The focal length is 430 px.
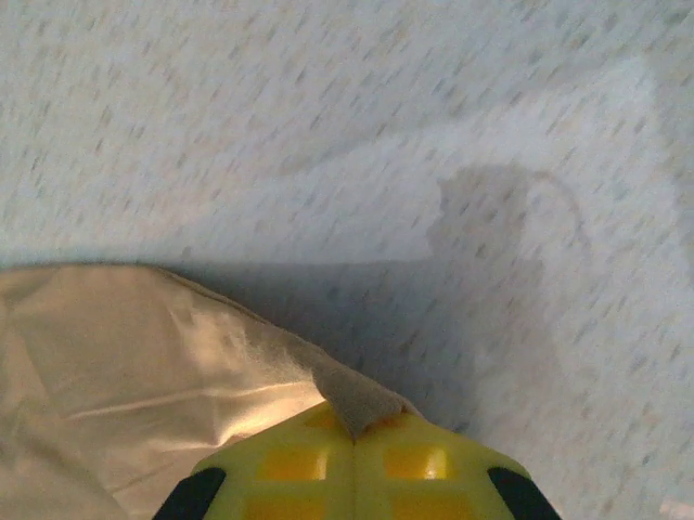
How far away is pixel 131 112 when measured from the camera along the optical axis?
188 mm

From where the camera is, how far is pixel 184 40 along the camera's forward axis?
17.6 cm

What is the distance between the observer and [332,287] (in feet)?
0.571

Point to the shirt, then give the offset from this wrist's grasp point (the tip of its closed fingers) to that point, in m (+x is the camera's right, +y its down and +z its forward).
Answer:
[141, 347], offset (-0.099, 0.005, 0.107)

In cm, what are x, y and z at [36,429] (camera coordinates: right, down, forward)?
(-16.8, 8.9, 22.5)

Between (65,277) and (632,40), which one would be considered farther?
(65,277)

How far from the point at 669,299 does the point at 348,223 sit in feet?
0.376

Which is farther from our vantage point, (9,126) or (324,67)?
(9,126)

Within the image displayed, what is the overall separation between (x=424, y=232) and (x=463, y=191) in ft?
0.067

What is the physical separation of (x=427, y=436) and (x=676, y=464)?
13.3cm

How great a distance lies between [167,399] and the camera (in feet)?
0.648

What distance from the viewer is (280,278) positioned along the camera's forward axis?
180 mm

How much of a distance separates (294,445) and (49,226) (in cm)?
20.6

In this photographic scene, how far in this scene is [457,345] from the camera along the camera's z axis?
163 millimetres

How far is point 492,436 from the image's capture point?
0.165 meters

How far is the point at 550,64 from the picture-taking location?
14.0cm

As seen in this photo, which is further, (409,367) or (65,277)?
(65,277)

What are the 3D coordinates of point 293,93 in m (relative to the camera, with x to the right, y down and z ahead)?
(-0.022, -0.067, 0.167)
